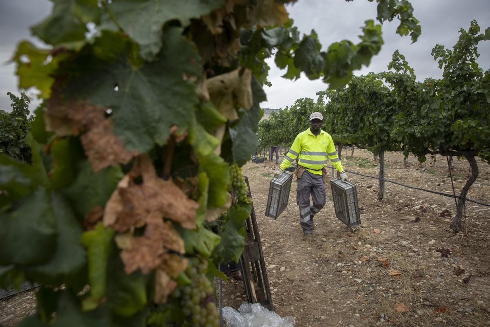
The range from the camera to the plastic harvest crate near (x=345, y=202) is 14.7 feet.
In this photo, of the surface at (x=198, y=270) and the gnarled vine trunk near (x=463, y=193), the more distant one is the gnarled vine trunk near (x=463, y=193).
Looking through the camera, the person in background near (x=312, y=169) is about 15.5 feet away.
Of the grey work trousers near (x=304, y=198) and the surface at (x=47, y=228), the camera is farther from the grey work trousers near (x=304, y=198).
The segment joining the plastic harvest crate near (x=345, y=202) and the grey work trousers near (x=304, y=198) has a length of 2.0 feet.
The surface at (x=80, y=173) sits 4.0 feet from the camera.
Going straight from the person in background near (x=312, y=169) to the gnarled vine trunk near (x=463, y=193) covers 7.0 feet.
